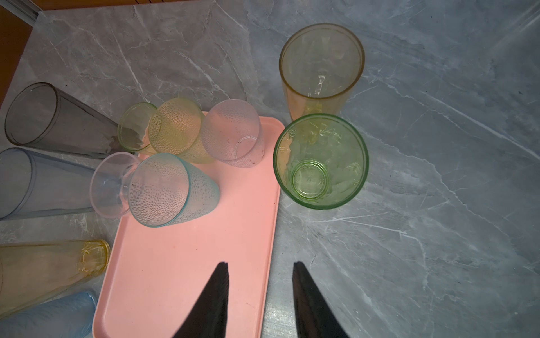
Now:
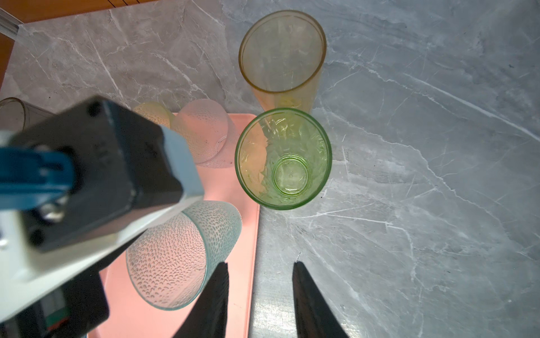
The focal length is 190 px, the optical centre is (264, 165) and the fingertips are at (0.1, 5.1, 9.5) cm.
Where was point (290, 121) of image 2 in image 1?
[323, 127]
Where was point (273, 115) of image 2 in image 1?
[311, 119]
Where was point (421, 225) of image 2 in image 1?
[434, 236]
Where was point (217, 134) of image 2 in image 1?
[239, 134]
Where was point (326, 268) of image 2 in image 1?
[340, 272]
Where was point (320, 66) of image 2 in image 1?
[358, 78]
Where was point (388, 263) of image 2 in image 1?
[401, 271]
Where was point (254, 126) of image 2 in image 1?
[292, 127]
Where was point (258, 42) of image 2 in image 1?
[297, 50]
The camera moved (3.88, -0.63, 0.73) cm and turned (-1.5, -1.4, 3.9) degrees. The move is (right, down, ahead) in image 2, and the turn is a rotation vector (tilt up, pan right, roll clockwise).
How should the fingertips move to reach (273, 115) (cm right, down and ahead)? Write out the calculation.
In image 1: (311, 119)
Lens distortion: small
Without the rotation = (311, 119) rotated by (1.5, 1.4, -3.9) degrees = (313, 110)
Parallax in x = 313 − 273 = 40 px
Pixels from centre = 313 − 264 = 49 px
Depth = (focal length × move right − pixels from centre × move ahead) / parallax = (190 × 3.88 − 49 × 0.73) / 40 = (737.2 − 35.77) / 40 = 701.43 / 40 = 17.5 cm
Right of the camera ≈ 0.9 cm
Down from the camera ≈ -4.3 cm
Offset = (right, down, depth) − fingertips = (0.9, -4.3, 17.5) − (0.1, 5.1, 9.5) = (0.8, -9.4, 8.0) cm
Is that point where the fingertips would close? no
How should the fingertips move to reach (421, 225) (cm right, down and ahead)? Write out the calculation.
In image 1: (434, 236)
Lens distortion: small
Without the rotation = (434, 236) rotated by (1.5, 1.4, -3.9) degrees = (445, 220)
Parallax in x = 445 − 421 = 24 px
Pixels from centre = 445 − 264 = 181 px
Depth = (focal length × move right − pixels from centre × move ahead) / parallax = (190 × 3.88 − 181 × 0.73) / 24 = (737.2 − 132.13) / 24 = 605.07 / 24 = 25.2 cm
Right of the camera ≈ 21.0 cm
Down from the camera ≈ 7.5 cm
Offset = (right, down, depth) − fingertips = (21.0, 7.5, 25.2) − (0.1, 5.1, 9.5) = (20.9, 2.4, 15.7) cm
Is that point where the fingertips would close? no
